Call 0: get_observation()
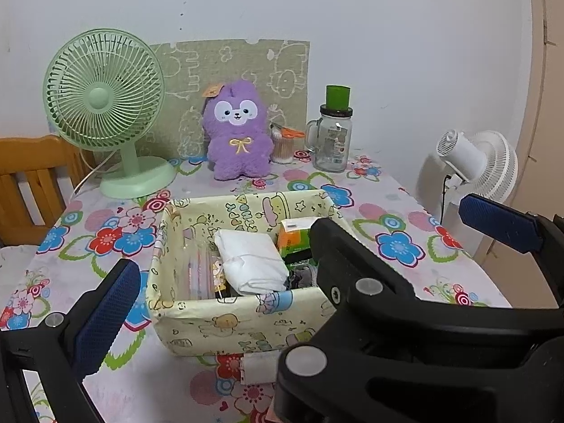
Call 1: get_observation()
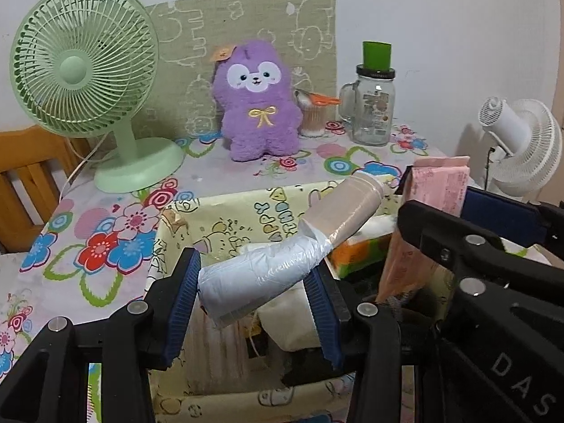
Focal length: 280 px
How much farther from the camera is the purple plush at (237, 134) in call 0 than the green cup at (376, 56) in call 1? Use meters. 0.160
